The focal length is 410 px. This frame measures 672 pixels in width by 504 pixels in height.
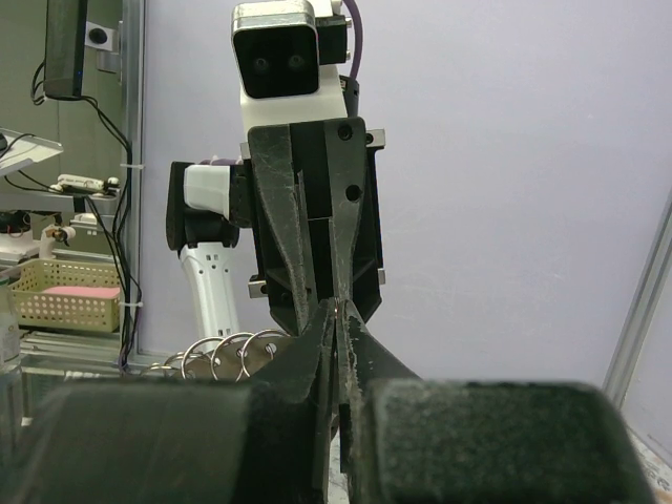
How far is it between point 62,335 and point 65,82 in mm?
533

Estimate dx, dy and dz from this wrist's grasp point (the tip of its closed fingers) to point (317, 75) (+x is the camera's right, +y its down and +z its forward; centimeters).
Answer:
(-1.1, -11.5, 6.7)

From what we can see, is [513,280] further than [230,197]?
Yes

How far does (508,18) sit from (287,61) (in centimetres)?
65.8

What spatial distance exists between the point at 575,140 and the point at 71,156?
2.380 m

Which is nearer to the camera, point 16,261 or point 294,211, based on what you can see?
point 294,211

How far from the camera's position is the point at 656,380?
0.796 metres

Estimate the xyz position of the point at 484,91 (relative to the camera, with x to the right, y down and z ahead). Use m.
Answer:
(0.257, -0.292, 0.724)

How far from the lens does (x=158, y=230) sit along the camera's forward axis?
0.765 m

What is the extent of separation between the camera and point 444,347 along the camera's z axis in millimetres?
847

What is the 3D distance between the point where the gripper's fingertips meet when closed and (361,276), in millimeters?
75

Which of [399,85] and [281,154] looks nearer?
[281,154]

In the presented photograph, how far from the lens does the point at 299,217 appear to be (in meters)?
0.196

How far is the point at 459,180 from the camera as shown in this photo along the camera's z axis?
76.3 cm

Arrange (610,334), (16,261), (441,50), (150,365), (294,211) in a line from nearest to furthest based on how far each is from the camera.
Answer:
(294,211) < (441,50) < (150,365) < (610,334) < (16,261)

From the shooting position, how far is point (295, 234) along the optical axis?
19.0 centimetres

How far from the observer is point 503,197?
77.4cm

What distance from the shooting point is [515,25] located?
2.292ft

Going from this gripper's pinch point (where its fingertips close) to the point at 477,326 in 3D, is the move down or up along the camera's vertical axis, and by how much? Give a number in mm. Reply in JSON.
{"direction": "down", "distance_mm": 123}

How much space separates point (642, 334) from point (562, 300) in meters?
0.180

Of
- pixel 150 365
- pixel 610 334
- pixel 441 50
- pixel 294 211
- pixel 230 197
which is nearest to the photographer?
pixel 294 211

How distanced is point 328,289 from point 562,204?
0.714 meters

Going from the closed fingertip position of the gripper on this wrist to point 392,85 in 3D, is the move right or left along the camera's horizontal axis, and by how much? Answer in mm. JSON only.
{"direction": "right", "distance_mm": 92}

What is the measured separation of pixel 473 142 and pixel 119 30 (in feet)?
2.081

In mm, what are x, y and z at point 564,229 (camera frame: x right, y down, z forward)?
(437, -53, 793)

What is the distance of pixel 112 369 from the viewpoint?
77.7cm

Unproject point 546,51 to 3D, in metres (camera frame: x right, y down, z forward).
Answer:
(0.362, -0.358, 0.711)
